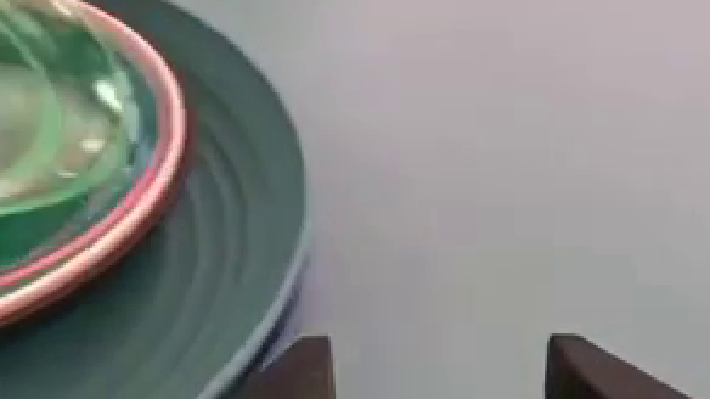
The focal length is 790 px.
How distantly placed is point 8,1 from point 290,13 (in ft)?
0.468

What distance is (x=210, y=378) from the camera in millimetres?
181

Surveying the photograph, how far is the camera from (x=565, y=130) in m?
0.351

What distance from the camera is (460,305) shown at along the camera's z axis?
0.260 m

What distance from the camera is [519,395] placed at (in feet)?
0.772

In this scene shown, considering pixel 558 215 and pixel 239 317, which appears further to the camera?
pixel 558 215

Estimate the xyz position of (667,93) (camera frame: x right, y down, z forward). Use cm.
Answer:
(15.2, -5.1, 39.0)

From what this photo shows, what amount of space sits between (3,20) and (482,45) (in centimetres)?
21.9

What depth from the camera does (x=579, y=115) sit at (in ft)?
1.187

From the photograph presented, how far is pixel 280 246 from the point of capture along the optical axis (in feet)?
0.729

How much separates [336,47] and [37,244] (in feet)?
0.648

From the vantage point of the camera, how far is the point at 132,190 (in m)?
0.228

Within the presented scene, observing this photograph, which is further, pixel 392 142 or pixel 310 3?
pixel 310 3

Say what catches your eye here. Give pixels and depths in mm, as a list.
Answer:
- translucent orange-pink plate [103, 220]: 218 mm
- large teal-green round plate [212, 281]: 223 mm

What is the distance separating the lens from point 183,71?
277 mm

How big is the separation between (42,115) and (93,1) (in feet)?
0.200

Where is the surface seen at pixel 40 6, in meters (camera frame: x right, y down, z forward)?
(-0.108, -0.066, 0.280)

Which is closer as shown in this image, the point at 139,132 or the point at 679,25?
the point at 139,132
